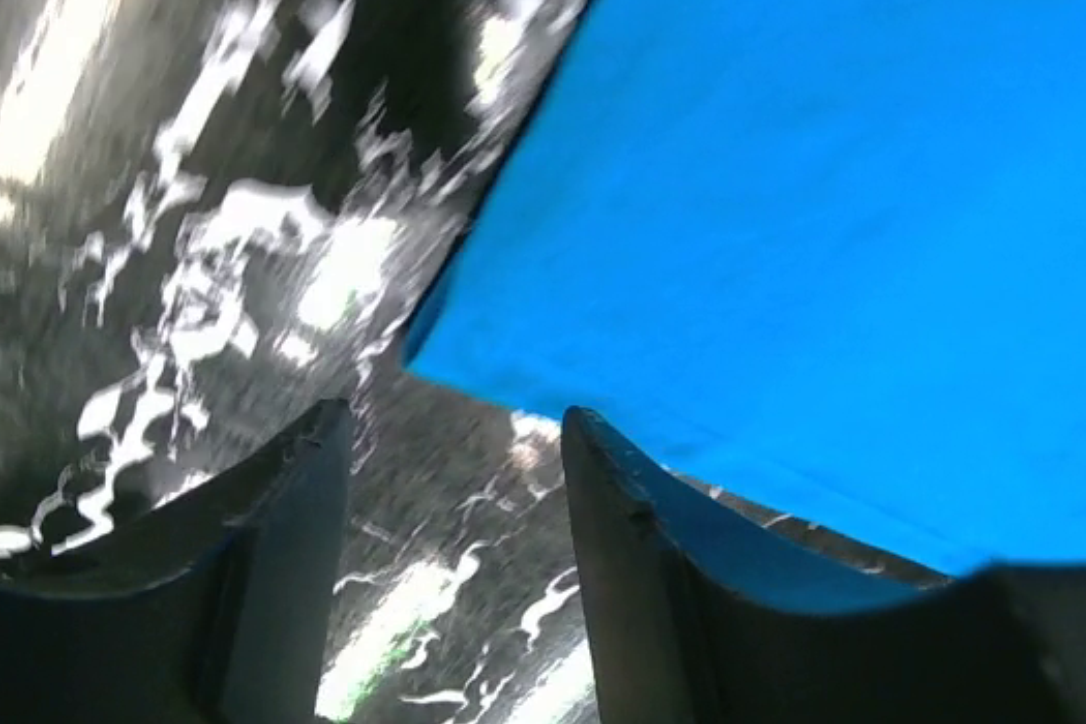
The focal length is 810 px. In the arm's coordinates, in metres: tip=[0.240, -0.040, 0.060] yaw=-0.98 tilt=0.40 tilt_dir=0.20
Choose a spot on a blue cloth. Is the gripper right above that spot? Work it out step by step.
Blue cloth: pixel (801, 230)
Where the gripper would land: (423, 300)
Gap right in the image ≈ 0.094 m
Gap up in the image ≈ 0.015 m
Image right, in the arm's axes = (cos(yaw), sin(yaw)) = (cos(-0.98), sin(-0.98)) = (0.557, -0.830)
Image up, in the arm's axes = (-sin(yaw), cos(yaw)) = (0.830, 0.557)
Move = gap right × image right + gap up × image up = 0.094 × (0.557, -0.830) + 0.015 × (0.830, 0.557) = (0.065, -0.070) m
New position = tip + move = (0.240, -0.040) + (0.065, -0.070) = (0.305, -0.110) m
Distance to move = √(0.065² + (-0.070)²) = 0.096 m
Lined up (within 0.02 m)? 0.096 ≥ 0.02, so no
